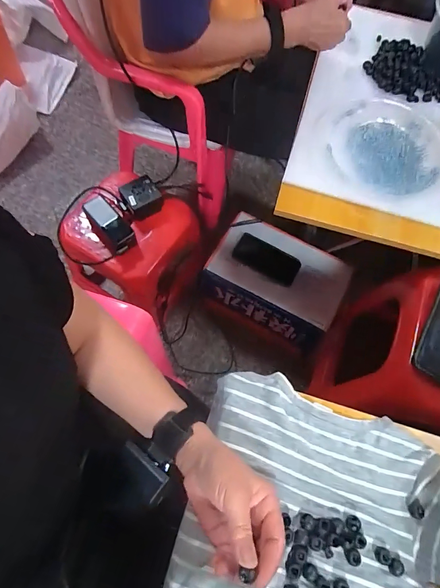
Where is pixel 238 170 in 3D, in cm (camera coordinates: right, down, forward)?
(6.3, -43.0, 123.7)

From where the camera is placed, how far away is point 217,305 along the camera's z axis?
1.010 m

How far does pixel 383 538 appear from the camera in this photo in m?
0.380

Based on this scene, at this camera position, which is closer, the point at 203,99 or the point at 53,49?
the point at 203,99

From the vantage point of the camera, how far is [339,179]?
2.035ft

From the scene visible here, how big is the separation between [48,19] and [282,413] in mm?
1622

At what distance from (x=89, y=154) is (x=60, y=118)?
21.0 cm

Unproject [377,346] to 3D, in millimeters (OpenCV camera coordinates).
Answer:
(354, 118, 801)

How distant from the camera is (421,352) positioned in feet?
1.902

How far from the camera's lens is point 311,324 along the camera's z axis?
0.835m

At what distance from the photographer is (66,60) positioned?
4.218 feet

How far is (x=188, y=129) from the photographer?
78.6 cm

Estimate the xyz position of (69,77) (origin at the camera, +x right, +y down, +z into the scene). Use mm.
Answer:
(-542, -780, 1284)

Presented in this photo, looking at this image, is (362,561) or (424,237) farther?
(424,237)

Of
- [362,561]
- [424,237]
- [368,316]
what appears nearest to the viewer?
[362,561]

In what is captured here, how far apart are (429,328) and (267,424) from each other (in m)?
0.347

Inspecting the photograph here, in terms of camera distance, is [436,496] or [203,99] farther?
[203,99]

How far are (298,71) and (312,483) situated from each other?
29.81 inches

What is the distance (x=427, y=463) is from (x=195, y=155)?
29.24 inches

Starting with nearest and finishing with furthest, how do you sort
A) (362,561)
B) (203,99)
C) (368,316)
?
(362,561) → (203,99) → (368,316)

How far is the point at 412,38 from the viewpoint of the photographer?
72.0 centimetres

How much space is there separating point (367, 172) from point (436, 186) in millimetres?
124

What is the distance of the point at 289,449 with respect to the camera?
41.1 cm
